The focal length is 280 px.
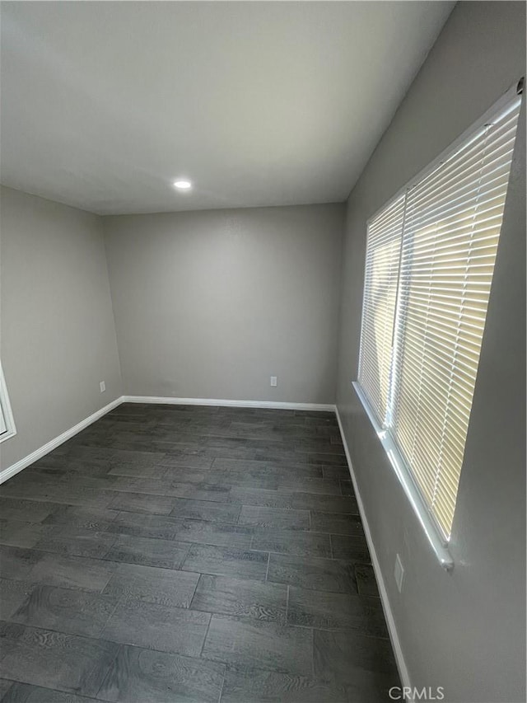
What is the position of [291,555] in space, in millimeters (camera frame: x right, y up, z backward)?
(168, -1240, -1697)

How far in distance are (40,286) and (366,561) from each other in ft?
11.6

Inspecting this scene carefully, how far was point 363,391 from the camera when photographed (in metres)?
2.10

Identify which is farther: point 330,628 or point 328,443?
point 328,443

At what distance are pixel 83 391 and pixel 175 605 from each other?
8.73 feet

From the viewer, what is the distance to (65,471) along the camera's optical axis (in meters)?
2.53

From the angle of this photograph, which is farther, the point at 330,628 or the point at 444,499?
the point at 330,628

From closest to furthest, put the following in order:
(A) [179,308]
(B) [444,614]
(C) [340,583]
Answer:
(B) [444,614] < (C) [340,583] < (A) [179,308]

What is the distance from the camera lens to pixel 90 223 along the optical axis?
3.32 metres

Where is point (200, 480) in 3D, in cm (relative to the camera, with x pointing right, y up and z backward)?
(-54, -110, -237)

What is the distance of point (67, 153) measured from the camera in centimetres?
179

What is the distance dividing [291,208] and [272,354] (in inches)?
68.6

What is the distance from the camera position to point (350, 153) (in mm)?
1841

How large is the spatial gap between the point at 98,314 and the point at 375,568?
374cm

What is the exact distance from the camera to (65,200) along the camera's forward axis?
2.84 meters

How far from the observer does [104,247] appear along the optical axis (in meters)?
3.56

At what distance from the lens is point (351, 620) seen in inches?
53.7

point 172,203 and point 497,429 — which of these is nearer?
point 497,429

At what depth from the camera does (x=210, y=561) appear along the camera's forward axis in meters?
1.67

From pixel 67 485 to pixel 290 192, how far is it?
3.29 meters

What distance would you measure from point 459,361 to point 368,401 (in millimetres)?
1183

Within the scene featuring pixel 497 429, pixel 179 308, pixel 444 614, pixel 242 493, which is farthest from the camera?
pixel 179 308

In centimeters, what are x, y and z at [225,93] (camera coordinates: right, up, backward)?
(-17, 114, -123)
